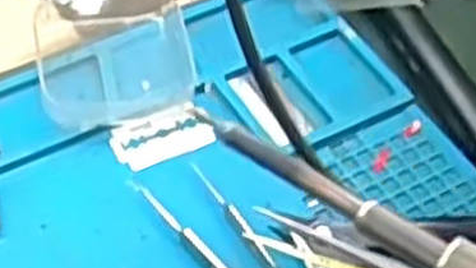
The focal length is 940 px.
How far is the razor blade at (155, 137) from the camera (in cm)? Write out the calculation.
Opposite edges: (116, 159), (209, 125)
Physical span ≈ 4.0 cm
Span in the image = √((209 − 116)² + (159 − 125)²) = 99 px
Depth = focal length × physical span ÷ span in the image = 940 × 4.0 ÷ 99 = 38.0 cm
